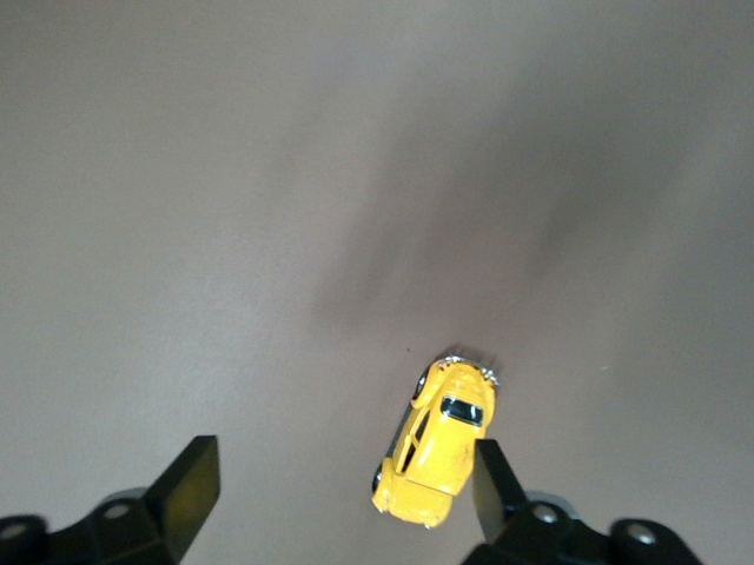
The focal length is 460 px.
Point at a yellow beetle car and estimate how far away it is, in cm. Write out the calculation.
Location: (425, 470)
Opposite edges: (401, 518), (474, 361)
Span in the image = √((474 - 401)² + (518 - 361)²) = 173 px
True span ≈ 10.6 cm
Distance from the camera = focal length × true span / span in the image = 460 × 10.6 / 173 = 28.2 cm
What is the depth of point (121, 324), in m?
0.273
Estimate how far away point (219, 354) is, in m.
0.278
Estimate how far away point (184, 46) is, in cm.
25.0
